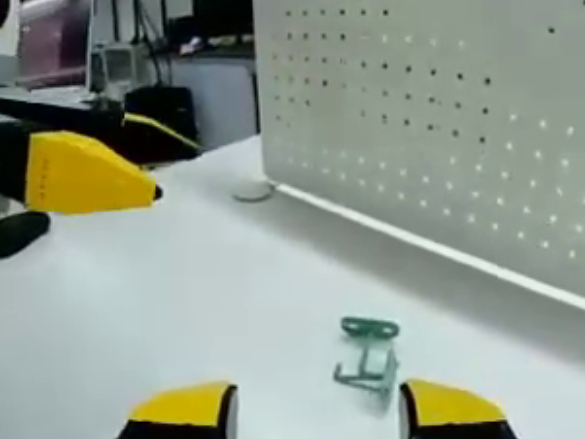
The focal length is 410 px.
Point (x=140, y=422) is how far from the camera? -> The distance from the camera to point (x=140, y=422) is 82 millimetres.
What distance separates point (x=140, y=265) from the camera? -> The distance between the lens and point (x=140, y=265) is 406 millimetres.
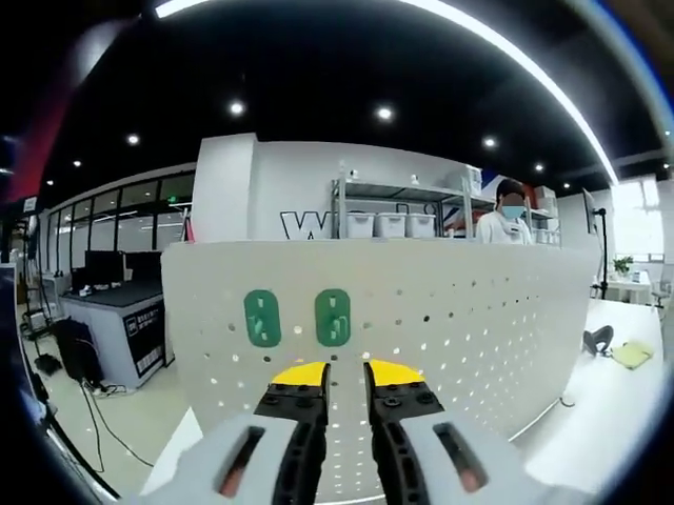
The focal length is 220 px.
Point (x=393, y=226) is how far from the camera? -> The distance from the camera to point (x=393, y=226) is 2138 millimetres.
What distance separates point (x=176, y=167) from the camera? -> The distance between the lens and point (x=176, y=167) is 2609 millimetres.
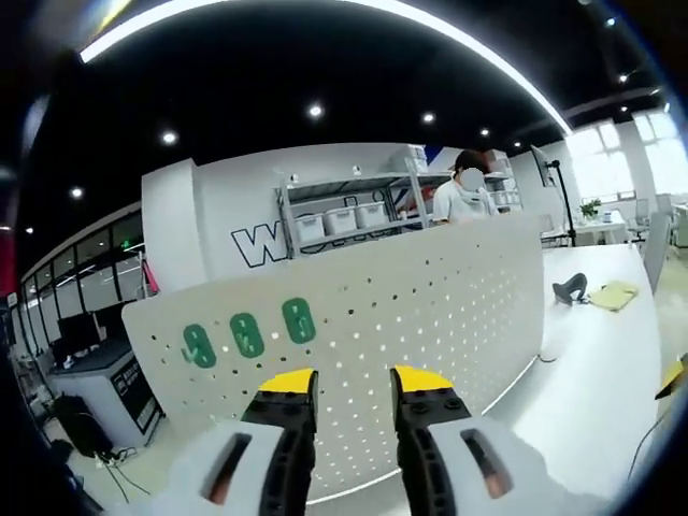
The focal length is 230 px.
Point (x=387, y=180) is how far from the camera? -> The distance from the camera to point (x=387, y=180) is 2571 millimetres.
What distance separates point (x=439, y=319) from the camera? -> The distance between the lens and point (x=439, y=319) is 263 millimetres.
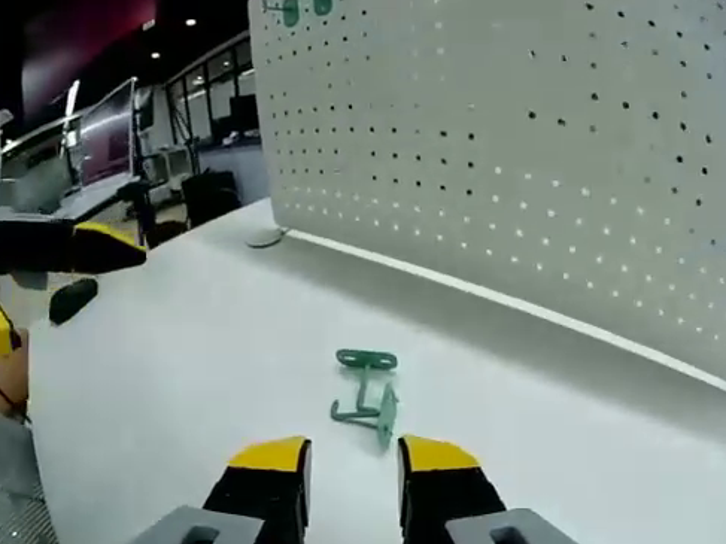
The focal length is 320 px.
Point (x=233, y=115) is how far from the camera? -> The distance from the camera to point (x=233, y=115) is 2400 millimetres.
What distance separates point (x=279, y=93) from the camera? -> The distance between the lens and point (x=279, y=93) is 343 millimetres.
